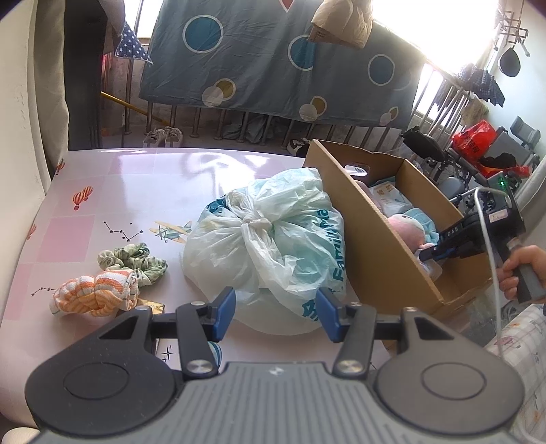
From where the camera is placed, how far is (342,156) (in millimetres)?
516

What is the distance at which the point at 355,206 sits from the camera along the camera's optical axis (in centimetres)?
36.3

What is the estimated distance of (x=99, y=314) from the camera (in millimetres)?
211

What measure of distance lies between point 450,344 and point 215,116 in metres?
1.676

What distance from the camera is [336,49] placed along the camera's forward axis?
1.188 metres

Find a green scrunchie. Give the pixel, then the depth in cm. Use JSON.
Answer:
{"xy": [133, 260], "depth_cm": 29.4}

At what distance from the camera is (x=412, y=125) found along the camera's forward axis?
1684 mm

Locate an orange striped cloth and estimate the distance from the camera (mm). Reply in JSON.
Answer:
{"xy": [96, 294], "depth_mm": 211}

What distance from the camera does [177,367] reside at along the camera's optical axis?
239mm

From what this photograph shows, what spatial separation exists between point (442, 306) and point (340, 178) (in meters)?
0.247

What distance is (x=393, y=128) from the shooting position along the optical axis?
1.653m

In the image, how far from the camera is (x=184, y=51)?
105.0cm

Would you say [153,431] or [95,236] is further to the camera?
[95,236]

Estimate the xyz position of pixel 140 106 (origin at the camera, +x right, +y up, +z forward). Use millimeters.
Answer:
(-829, 770, 1263)

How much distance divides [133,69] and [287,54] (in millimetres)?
906

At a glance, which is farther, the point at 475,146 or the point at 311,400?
the point at 475,146

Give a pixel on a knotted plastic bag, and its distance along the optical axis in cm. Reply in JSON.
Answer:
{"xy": [266, 239], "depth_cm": 29.7}

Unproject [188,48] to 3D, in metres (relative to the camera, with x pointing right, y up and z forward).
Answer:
(-0.466, 0.984, 1.046)

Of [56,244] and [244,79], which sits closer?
[56,244]

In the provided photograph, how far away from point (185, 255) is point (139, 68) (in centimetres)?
141.9

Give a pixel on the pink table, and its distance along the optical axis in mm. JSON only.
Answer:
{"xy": [137, 181], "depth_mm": 435}
